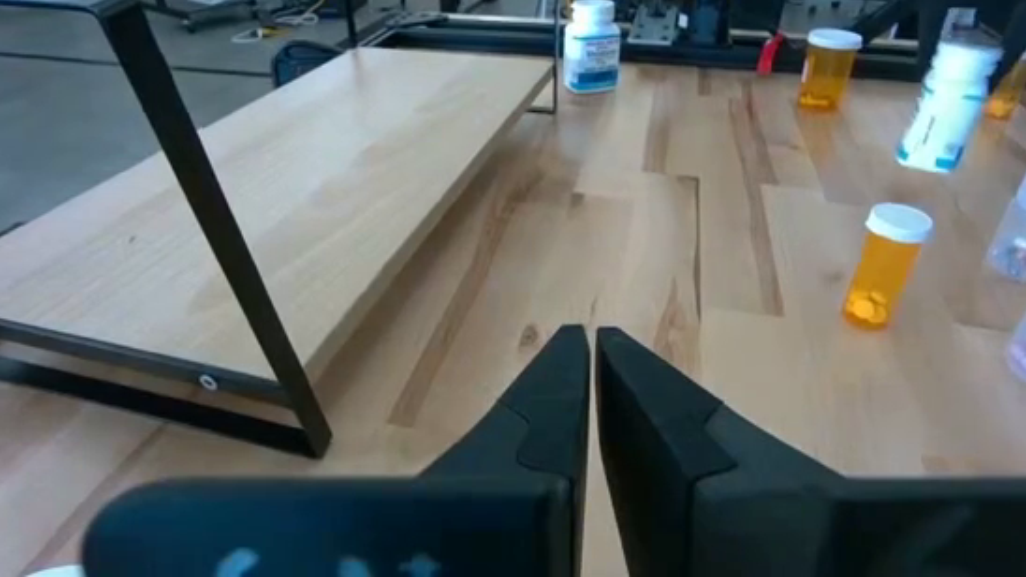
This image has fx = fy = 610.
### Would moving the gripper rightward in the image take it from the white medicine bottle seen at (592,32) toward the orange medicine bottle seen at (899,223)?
yes

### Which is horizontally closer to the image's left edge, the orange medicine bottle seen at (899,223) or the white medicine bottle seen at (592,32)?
the white medicine bottle

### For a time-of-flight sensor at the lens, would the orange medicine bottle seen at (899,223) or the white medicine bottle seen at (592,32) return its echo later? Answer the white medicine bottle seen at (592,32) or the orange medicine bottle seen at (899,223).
the white medicine bottle

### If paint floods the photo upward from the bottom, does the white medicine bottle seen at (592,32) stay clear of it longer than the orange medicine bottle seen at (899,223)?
yes

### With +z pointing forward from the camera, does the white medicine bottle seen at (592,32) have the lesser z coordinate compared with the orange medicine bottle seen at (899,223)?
no

